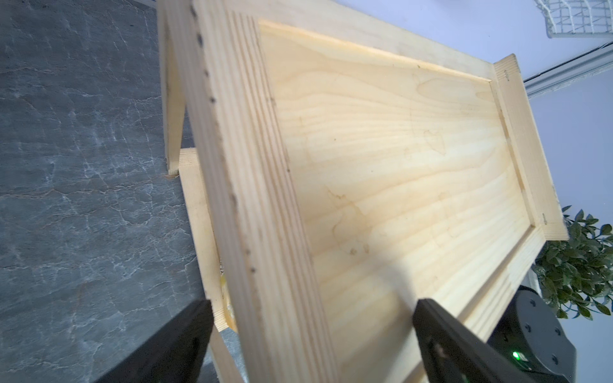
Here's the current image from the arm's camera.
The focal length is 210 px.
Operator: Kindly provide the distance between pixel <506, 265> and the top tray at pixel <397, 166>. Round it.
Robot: 0.12 m
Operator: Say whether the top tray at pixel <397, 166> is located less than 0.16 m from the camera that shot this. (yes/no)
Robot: yes
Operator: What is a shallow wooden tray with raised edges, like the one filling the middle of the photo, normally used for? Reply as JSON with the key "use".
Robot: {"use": "holding or carrying items"}
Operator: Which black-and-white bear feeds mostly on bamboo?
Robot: The giant panda
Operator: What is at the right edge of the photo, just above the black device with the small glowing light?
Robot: A leafy plant
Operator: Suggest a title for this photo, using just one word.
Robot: Woodwork
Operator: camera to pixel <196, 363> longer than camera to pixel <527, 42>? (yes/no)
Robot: no
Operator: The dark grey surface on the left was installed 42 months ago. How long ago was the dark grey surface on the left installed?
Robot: 42 months ago
